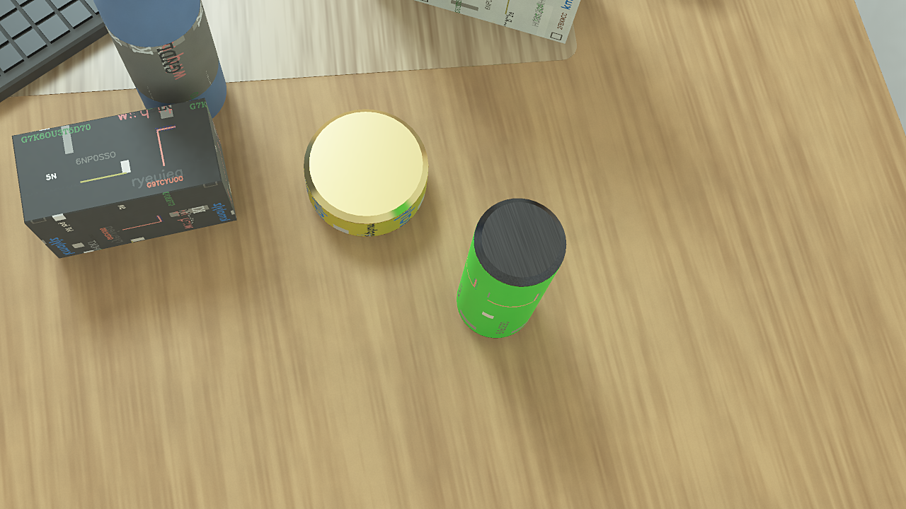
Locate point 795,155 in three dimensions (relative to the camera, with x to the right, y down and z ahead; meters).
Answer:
(0.255, -0.074, 0.739)

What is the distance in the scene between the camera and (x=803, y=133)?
745mm

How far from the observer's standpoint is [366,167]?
0.672 meters

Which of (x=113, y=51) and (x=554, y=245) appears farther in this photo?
(x=113, y=51)

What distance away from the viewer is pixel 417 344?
67.3cm

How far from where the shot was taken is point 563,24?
72.9cm

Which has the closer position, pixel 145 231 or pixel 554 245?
pixel 554 245

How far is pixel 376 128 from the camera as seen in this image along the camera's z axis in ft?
2.237

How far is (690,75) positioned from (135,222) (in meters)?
0.418

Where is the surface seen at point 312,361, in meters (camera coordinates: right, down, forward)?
(-0.094, 0.072, 0.664)

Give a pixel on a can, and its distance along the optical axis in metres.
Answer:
[366, 172], 0.671 metres

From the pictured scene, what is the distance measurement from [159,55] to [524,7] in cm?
26.5

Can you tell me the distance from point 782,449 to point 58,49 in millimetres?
576

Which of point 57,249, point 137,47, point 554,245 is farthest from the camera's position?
point 57,249

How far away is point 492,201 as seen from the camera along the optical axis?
70.9 centimetres

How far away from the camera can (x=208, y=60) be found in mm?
653

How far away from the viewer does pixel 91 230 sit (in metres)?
0.642
